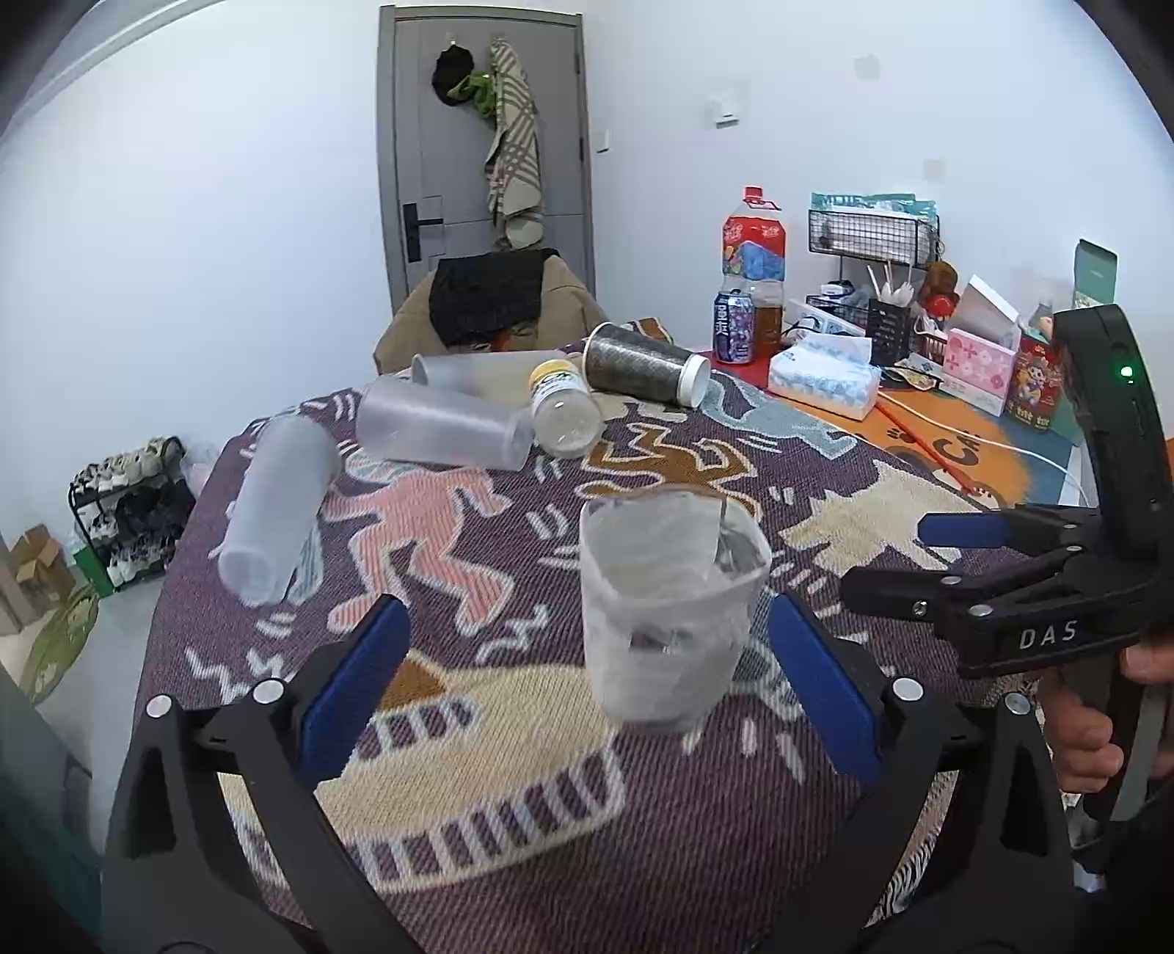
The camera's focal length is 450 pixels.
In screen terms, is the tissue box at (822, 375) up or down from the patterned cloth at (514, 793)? up
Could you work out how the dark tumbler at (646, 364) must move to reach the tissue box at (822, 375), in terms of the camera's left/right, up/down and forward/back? 8.9 inches to the right, then 0.0 inches down, then 0.1 inches forward
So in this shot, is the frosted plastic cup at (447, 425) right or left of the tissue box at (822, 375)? left
